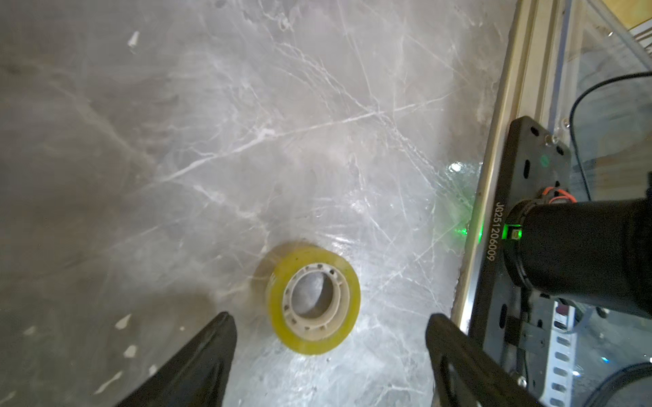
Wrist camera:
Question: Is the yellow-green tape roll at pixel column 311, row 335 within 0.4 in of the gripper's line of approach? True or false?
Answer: False.

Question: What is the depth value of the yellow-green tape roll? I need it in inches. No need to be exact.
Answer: 5

